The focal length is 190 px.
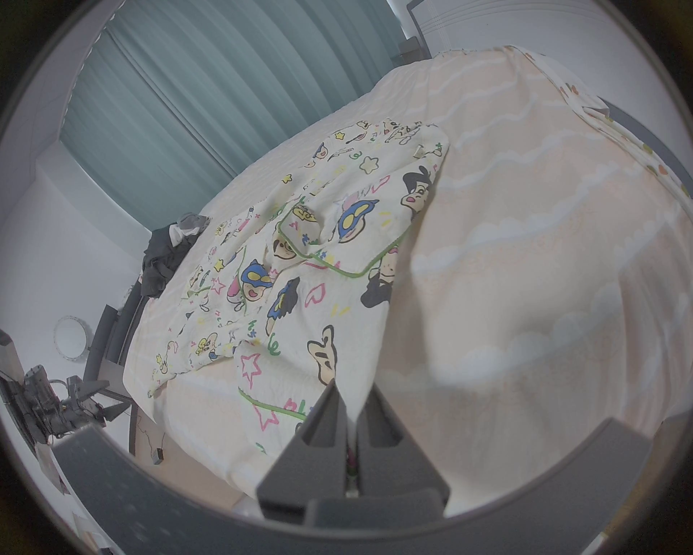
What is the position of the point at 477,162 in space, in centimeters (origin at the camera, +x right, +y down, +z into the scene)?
(13.1, -11.4, 14.3)

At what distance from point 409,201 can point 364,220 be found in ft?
0.129

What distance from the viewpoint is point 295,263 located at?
0.186 meters

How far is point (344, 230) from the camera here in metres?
0.150

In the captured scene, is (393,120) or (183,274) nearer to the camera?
(393,120)

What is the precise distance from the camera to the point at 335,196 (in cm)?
20.4

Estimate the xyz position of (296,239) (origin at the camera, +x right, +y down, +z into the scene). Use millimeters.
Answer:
(-50, -39, 183)

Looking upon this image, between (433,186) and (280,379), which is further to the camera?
(433,186)

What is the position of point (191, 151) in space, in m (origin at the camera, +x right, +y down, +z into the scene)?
(-1.360, -1.119, 1.157)

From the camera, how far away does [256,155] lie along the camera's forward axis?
4.346 ft

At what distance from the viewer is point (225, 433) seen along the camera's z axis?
0.427ft

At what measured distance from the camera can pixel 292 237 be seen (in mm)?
182

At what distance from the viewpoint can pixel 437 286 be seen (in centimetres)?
10.8

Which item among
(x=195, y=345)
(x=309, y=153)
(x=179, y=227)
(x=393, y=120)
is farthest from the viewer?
(x=179, y=227)

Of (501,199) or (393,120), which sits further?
(393,120)

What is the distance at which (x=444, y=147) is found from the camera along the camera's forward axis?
169mm

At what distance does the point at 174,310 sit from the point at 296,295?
0.476m

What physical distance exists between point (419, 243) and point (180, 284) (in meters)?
0.660

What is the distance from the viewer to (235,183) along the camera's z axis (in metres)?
0.983

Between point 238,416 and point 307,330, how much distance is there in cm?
12.0

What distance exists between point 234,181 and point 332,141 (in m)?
1.143

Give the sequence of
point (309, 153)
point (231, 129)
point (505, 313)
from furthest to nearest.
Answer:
1. point (231, 129)
2. point (309, 153)
3. point (505, 313)
